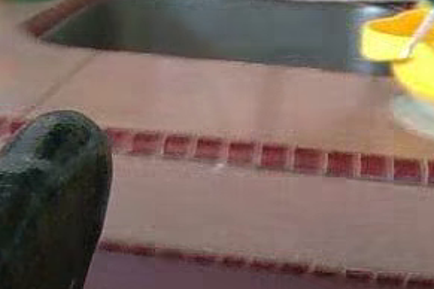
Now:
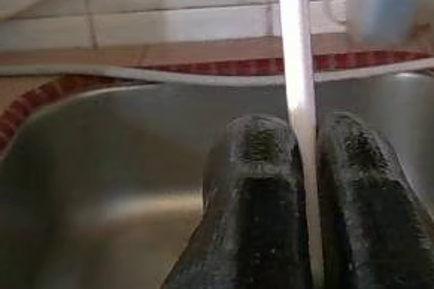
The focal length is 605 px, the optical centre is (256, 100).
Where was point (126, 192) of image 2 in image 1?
hidden
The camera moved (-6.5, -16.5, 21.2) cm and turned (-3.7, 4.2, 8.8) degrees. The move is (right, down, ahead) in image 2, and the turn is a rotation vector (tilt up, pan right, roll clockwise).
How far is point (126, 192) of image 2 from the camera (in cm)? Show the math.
Match in image 1: hidden, so can't triangulate
Estimated depth ≈ 60.7 cm
